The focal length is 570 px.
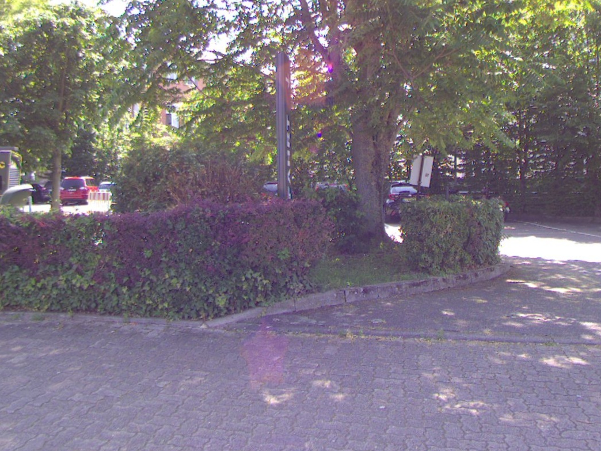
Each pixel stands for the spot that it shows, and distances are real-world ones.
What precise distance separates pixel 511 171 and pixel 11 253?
23.5 metres

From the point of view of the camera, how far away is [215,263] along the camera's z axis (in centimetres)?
570

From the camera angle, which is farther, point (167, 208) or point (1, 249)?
point (1, 249)

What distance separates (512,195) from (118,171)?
18.7 metres

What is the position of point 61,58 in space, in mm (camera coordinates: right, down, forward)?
(-8670, -5834, 20459)

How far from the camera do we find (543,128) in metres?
19.1

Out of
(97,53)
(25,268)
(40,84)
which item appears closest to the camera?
(25,268)

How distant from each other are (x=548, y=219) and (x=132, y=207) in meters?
16.1

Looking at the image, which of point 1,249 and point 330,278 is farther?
point 330,278

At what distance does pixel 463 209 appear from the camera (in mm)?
8152

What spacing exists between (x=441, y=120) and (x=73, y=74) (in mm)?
15272

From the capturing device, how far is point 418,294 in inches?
260

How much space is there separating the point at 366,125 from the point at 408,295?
3957 mm

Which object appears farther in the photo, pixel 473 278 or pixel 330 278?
pixel 473 278

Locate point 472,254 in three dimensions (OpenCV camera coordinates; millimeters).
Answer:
(2733, 443, 9010)

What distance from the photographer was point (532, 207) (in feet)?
68.9

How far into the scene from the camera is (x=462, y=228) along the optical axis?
27.9ft

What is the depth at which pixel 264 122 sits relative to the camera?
10113 mm

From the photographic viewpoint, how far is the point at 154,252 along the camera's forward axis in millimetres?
5654

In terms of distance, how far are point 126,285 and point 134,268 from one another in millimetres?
191

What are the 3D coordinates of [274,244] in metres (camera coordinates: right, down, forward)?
(-0.27, 0.19, 6.04)

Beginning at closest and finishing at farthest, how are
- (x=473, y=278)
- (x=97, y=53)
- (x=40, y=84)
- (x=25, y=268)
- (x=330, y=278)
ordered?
1. (x=25, y=268)
2. (x=330, y=278)
3. (x=473, y=278)
4. (x=97, y=53)
5. (x=40, y=84)

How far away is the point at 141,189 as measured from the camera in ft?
21.2
